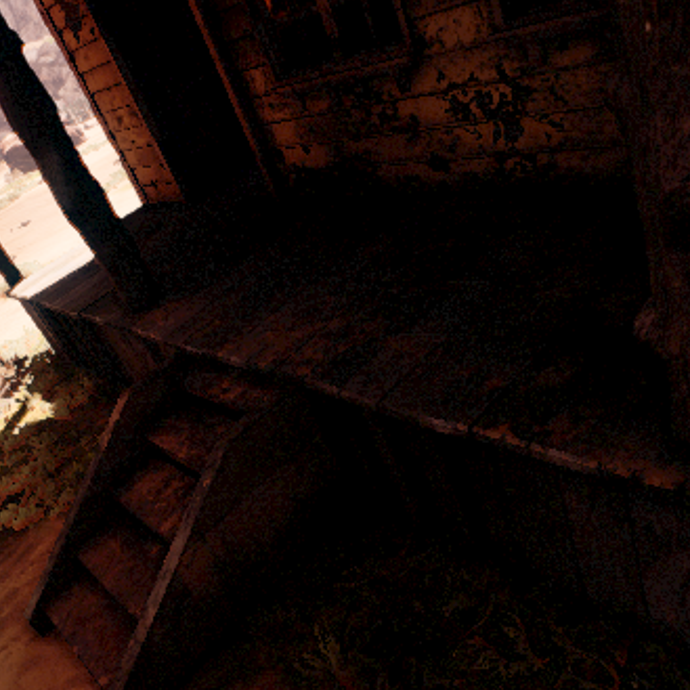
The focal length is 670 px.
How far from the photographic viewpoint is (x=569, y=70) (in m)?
3.69

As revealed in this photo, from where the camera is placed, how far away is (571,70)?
3.69 metres

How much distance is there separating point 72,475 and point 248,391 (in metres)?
2.37

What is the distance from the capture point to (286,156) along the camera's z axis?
5.71m

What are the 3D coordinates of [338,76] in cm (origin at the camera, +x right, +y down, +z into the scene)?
(-6, -176, 465)

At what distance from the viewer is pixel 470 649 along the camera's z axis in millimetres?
2881

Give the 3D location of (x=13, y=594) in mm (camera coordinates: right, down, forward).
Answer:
(-2273, 1711, 4303)

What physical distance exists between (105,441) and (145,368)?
146 centimetres

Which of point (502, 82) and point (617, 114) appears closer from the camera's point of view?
point (617, 114)

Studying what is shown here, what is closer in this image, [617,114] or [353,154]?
[617,114]

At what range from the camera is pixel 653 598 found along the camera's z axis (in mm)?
2533

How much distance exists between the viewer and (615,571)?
2.60 meters

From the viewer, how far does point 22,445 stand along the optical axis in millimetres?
6133

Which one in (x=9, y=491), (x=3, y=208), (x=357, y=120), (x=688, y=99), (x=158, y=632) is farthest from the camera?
(x=3, y=208)

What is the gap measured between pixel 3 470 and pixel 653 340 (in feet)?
18.7

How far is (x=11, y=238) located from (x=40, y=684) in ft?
46.5

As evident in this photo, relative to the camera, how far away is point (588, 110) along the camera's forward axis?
3.75m

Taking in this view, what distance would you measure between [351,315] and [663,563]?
75.3 inches

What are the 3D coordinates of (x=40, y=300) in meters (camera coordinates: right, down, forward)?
(-2.89, -0.40, 6.21)

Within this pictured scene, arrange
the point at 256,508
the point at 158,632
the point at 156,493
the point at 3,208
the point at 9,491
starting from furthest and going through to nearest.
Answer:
the point at 3,208 > the point at 9,491 > the point at 156,493 > the point at 256,508 > the point at 158,632

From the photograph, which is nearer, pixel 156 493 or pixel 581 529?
pixel 581 529

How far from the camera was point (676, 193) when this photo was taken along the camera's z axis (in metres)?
1.59

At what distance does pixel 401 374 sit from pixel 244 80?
3495 millimetres
